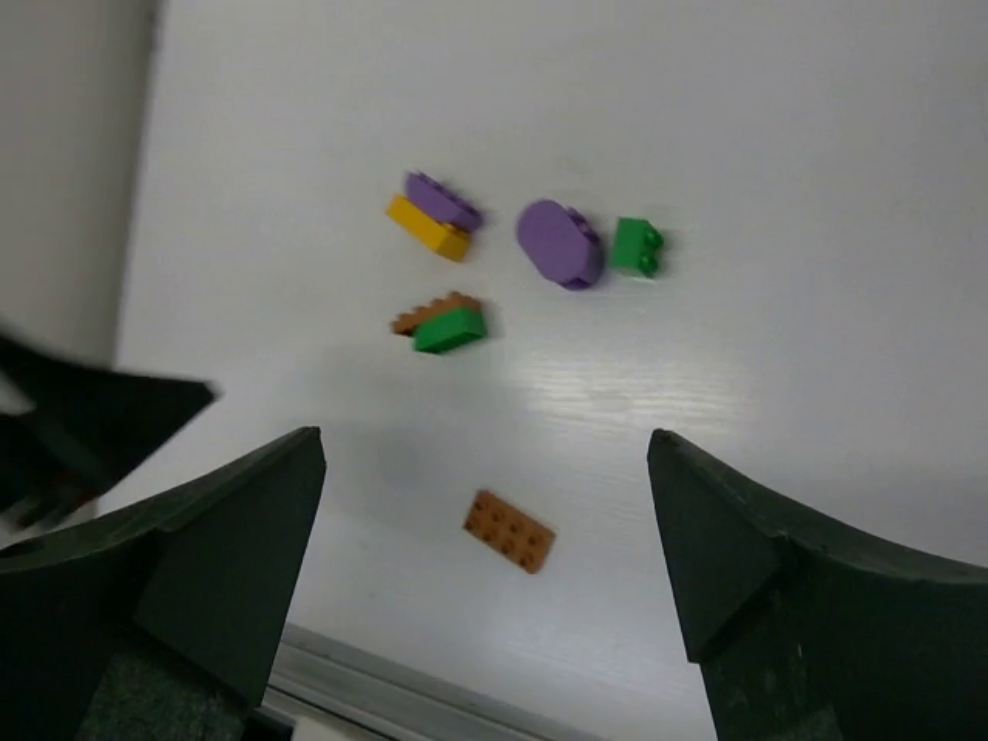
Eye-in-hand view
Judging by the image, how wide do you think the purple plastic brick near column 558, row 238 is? 45 mm
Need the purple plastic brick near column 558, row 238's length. 69 mm
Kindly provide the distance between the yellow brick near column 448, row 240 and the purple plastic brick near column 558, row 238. 92 mm
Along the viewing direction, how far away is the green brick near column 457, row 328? 433 mm
